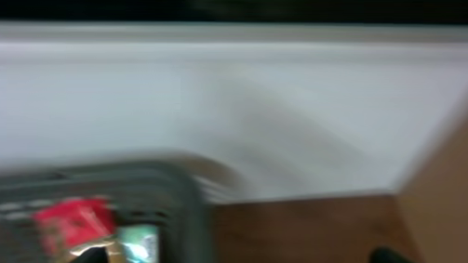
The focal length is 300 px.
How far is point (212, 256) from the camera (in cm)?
31.5
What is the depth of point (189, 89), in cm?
42.1
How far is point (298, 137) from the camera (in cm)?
53.3
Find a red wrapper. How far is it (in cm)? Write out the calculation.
Pixel: (73, 224)
Edge pixels: (43, 234), (109, 209)
Size in pixels = sqrt((109 - 43)^2 + (234 - 209)^2) = 71 px
Real size ≈ 8.8 cm
Depth = focal length * real size / size in pixels = 300 * 8.8 / 71 = 37.2 cm
